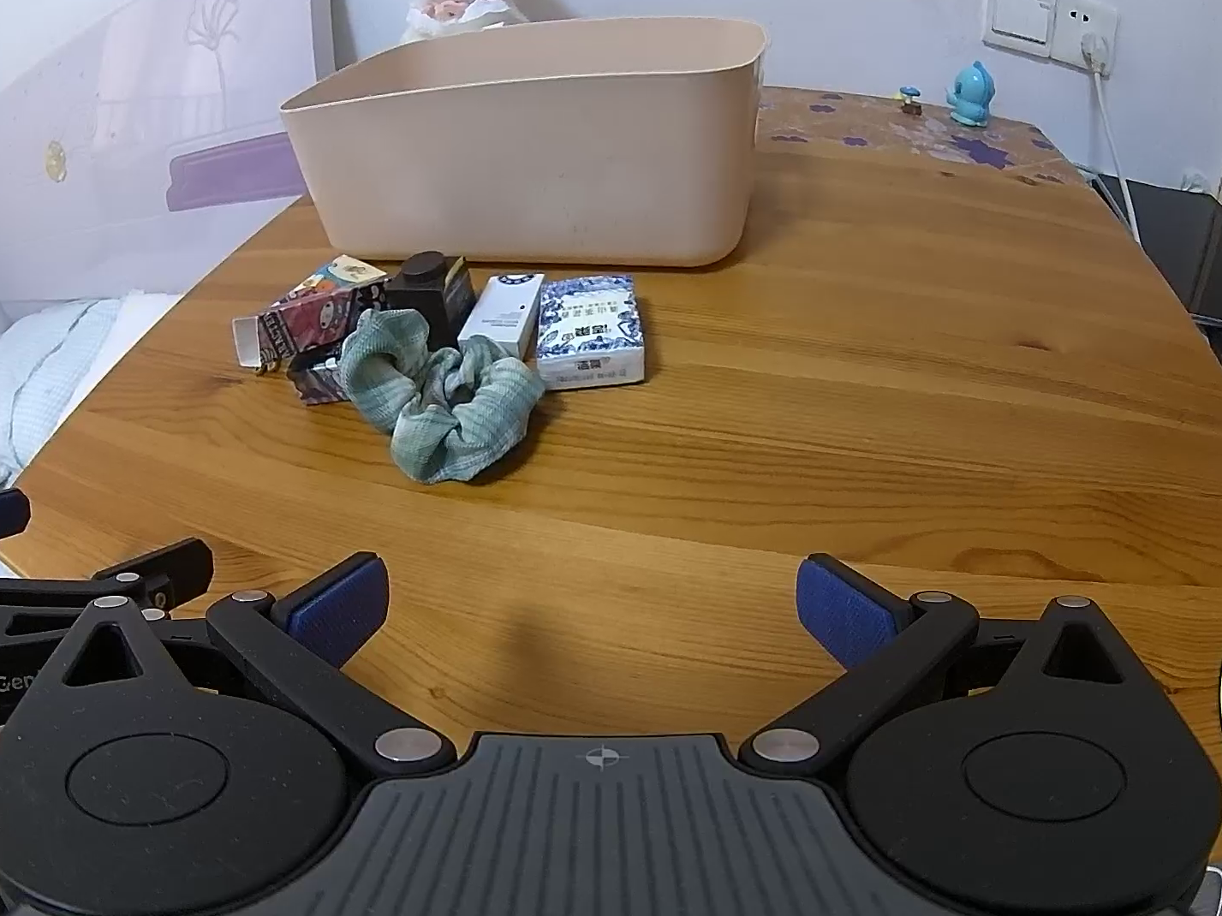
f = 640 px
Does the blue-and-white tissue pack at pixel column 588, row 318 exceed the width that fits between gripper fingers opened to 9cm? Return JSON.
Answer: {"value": false}
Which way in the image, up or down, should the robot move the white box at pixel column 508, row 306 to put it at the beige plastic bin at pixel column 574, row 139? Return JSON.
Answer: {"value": "up"}
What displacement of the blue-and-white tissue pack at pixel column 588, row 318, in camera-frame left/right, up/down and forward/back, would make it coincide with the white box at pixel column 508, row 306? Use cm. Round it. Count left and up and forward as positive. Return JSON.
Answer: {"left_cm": 4, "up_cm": 1, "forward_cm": 3}
